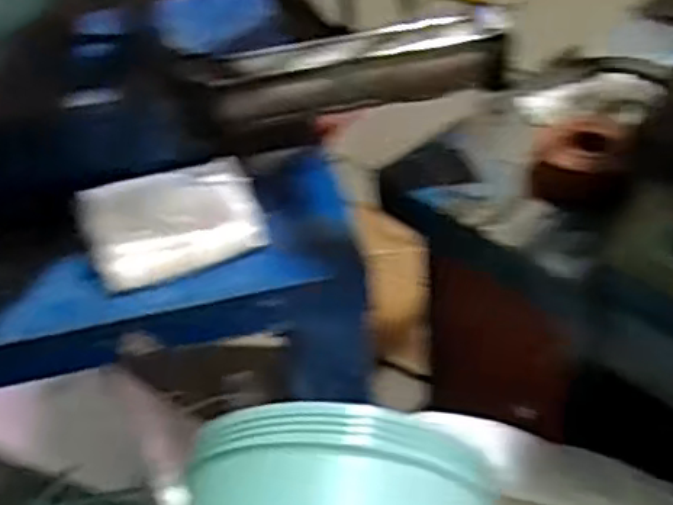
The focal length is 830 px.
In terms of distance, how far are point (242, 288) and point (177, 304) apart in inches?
2.09

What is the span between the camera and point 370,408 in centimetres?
40.1

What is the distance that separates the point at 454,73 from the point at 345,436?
0.445 m

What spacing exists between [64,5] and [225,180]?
0.216m

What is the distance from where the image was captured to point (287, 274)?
654 mm

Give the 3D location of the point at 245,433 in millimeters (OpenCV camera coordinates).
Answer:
(-42, 83, 380)

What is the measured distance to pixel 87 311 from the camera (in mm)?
608

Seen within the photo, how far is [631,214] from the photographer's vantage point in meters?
0.651

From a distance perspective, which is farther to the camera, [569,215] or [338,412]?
[569,215]

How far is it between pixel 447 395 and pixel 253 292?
406 millimetres

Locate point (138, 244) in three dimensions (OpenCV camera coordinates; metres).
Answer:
(-0.147, -0.006, 0.615)

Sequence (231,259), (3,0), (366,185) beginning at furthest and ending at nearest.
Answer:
(366,185) > (231,259) > (3,0)

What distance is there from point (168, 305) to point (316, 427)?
25.9cm

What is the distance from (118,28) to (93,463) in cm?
48.2

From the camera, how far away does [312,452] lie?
0.373 metres

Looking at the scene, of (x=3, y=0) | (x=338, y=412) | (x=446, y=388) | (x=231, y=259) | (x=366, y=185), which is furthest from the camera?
(x=446, y=388)

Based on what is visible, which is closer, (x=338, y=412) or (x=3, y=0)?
(x=338, y=412)

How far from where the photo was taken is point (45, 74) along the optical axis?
657 millimetres

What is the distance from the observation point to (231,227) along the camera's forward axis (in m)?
0.632

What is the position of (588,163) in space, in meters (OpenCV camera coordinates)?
(0.224, -0.079, 0.735)

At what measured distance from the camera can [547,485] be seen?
641mm

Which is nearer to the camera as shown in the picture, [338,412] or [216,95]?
[338,412]

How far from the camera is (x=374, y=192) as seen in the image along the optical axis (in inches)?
34.19
